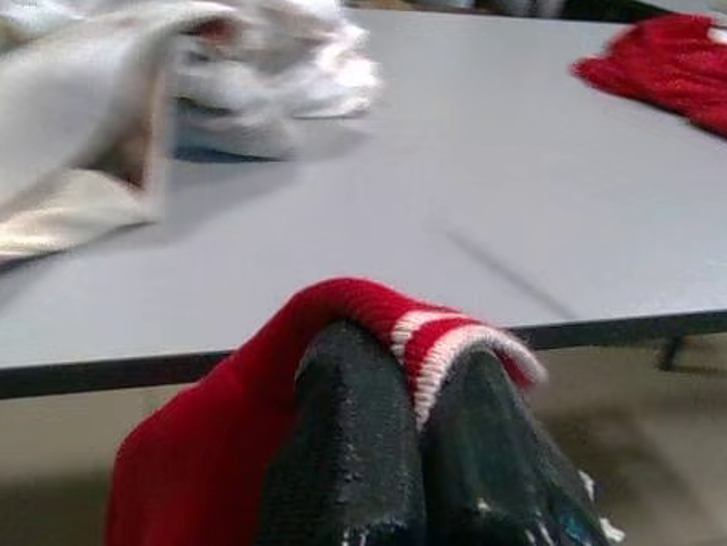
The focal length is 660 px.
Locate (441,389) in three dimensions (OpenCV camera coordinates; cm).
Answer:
(0.8, 1.3, 7.1)

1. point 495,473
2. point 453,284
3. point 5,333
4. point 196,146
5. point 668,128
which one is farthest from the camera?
point 668,128

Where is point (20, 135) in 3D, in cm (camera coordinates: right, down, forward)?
(-14.8, -5.9, 27.7)

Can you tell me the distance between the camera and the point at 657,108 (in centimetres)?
61.3

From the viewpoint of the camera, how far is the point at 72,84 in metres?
0.29

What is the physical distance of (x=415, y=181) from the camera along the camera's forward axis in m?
0.41

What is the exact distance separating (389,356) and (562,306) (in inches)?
9.78

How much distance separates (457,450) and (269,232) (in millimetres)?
275

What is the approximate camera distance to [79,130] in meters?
0.29

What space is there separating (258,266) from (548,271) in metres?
0.14

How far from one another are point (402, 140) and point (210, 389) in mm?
371

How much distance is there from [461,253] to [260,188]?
12.0 cm

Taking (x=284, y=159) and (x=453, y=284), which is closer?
(x=453, y=284)

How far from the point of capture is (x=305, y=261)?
31.1cm

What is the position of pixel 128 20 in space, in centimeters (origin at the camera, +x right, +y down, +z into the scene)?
(-11.2, -12.1, 31.2)

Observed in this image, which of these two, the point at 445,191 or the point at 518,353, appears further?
the point at 445,191

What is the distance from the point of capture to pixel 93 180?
0.30 m

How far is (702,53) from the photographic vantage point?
0.68m

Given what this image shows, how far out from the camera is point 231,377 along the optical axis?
111mm

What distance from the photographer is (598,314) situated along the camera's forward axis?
0.30 m

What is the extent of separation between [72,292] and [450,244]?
0.18 meters

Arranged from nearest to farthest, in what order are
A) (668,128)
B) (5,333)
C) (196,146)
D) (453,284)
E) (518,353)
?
(518,353) → (5,333) → (453,284) → (196,146) → (668,128)
